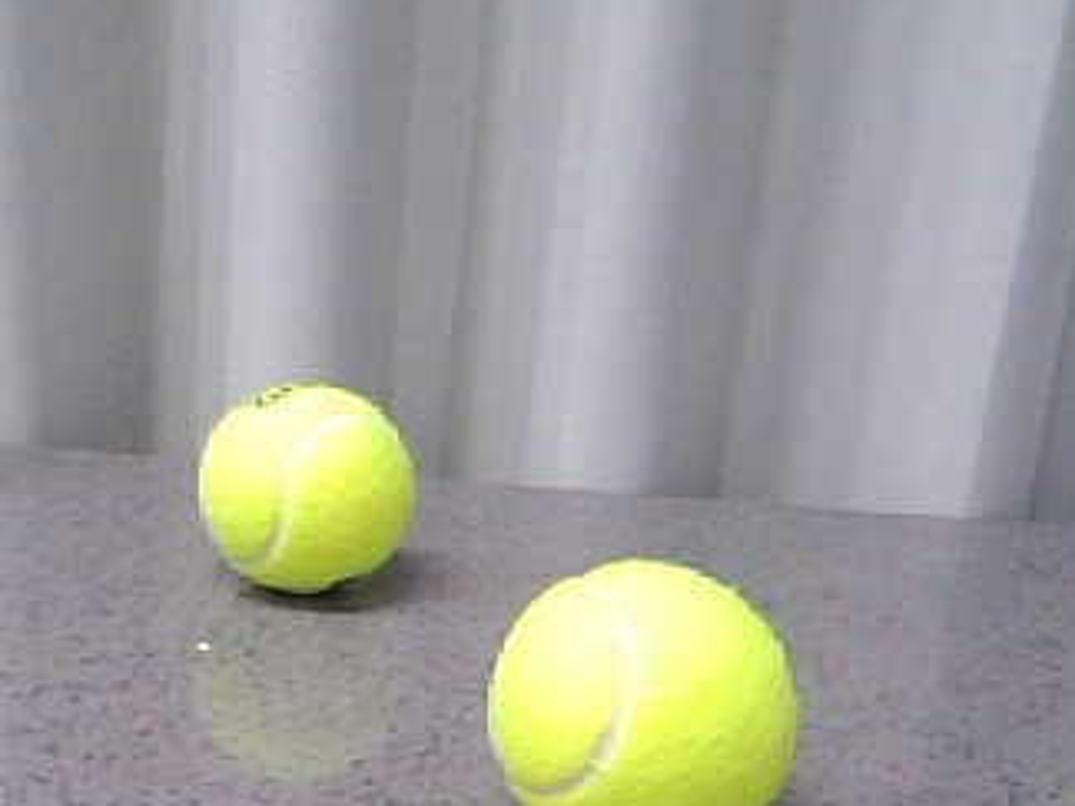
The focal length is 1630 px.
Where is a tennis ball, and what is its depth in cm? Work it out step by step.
Location: (642, 684)
Endpoints: (492, 742), (791, 682)
Span in the image = sqrt((791 - 492)^2 + (742 - 682)^2) = 305 px
Real span ≈ 6.5 cm
Depth = focal length * real span / span in the image = 1630 * 6.5 / 305 = 34.7 cm
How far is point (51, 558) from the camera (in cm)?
53.3
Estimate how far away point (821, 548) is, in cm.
60.3
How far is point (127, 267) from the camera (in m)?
0.680
